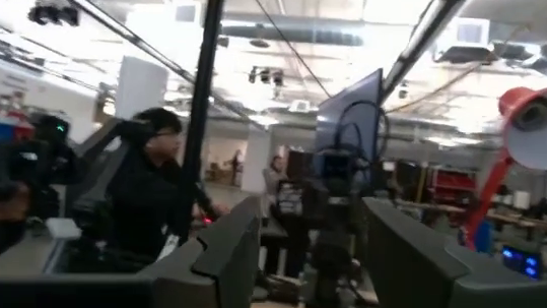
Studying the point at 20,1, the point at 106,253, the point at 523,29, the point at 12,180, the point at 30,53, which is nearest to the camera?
the point at 12,180

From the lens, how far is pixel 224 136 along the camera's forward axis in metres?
4.956

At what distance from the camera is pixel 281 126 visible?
4994 millimetres

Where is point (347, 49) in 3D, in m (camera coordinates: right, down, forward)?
(0.957, -1.349, 4.237)

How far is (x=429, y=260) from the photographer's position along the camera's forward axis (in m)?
0.065

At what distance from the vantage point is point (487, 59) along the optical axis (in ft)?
11.432

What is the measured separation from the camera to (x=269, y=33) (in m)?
3.676

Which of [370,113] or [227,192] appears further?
[227,192]

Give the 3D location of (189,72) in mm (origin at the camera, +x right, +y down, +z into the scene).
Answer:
(-1163, -1123, 4582)

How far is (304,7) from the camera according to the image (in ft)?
11.340

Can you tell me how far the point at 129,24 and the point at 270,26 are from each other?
5.532 feet

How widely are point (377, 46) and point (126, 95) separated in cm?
304.3

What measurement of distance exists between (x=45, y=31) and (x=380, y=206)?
17.709 ft

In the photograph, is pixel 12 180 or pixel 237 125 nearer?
pixel 12 180

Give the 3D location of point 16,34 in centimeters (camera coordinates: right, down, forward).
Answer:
(-325.2, -151.8, 420.5)

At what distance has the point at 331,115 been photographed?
1555mm

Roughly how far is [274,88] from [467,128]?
9.206 ft

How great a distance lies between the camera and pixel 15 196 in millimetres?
624

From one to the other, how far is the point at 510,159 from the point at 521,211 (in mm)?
5477

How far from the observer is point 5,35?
4.259m

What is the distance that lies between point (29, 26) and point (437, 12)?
4704 mm

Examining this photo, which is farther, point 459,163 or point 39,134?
point 459,163

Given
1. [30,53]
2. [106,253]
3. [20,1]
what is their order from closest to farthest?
[106,253] → [20,1] → [30,53]
